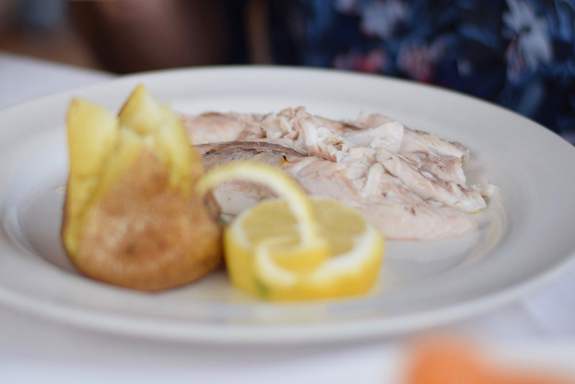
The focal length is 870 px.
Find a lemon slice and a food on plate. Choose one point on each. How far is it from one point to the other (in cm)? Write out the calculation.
Lemon slice: pixel (295, 241), depth: about 29.7 cm
Food on plate: pixel (350, 167), depth: about 38.1 cm
Gap across the image: about 3.7 cm
Depth gap = 38.1 - 29.7 = 8.4 cm
Distance = sqrt(gap across the image^2 + depth gap^2) = sqrt(3.7^2 + 8.4^2) = 9.2 cm
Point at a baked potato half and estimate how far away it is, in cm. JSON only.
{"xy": [137, 197], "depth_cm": 29.7}
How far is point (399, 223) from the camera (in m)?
0.36
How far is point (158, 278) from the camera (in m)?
0.30
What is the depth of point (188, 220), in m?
0.31
